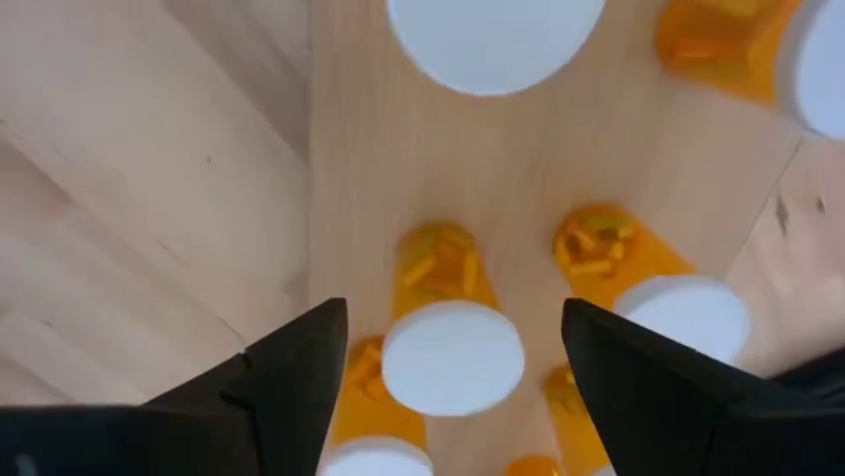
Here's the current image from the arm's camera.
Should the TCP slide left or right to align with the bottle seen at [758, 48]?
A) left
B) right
B)
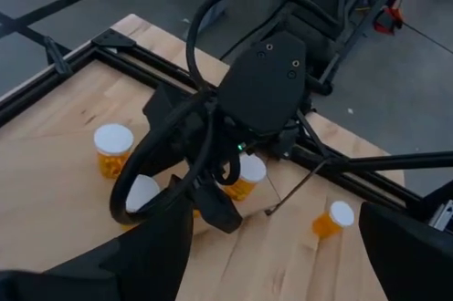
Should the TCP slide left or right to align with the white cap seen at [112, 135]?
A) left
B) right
A)
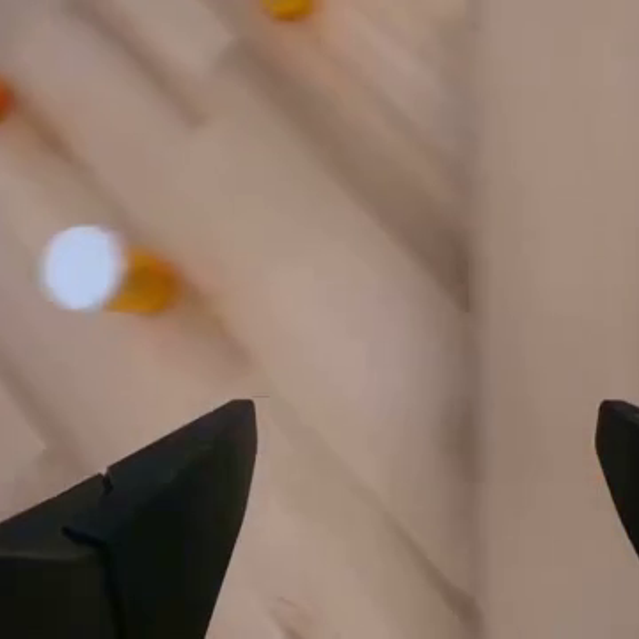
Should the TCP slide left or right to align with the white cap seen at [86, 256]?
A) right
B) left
B)
